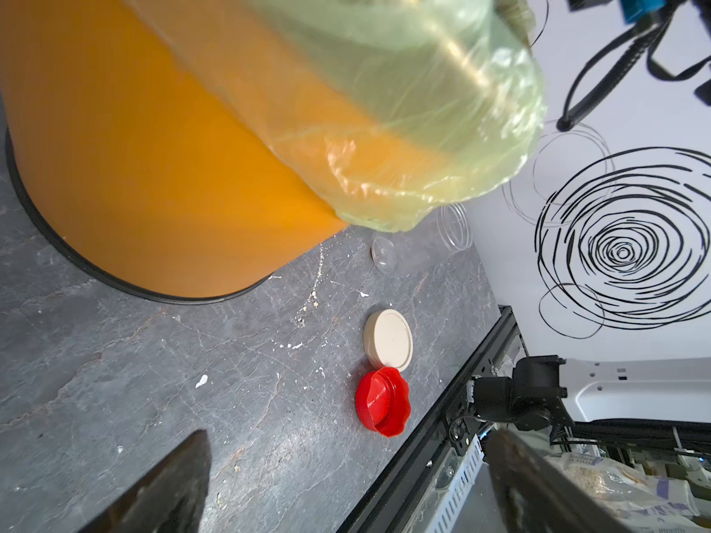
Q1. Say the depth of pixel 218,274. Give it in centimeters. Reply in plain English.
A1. Depth: 20.3cm.

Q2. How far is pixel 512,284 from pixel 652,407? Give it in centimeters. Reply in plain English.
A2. roughly 39.1cm

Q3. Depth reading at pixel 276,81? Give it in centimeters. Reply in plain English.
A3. 7.2cm from the camera.

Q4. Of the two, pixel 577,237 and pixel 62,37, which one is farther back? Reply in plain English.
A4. I think pixel 577,237.

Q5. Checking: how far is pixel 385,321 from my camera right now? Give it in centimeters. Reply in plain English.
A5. It's 40.1cm away.

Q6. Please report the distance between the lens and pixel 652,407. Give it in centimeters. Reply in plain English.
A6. About 36.0cm.

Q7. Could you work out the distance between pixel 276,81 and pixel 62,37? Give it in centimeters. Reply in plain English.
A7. I get 7.5cm.

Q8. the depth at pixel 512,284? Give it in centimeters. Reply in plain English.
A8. It's 73.3cm away.

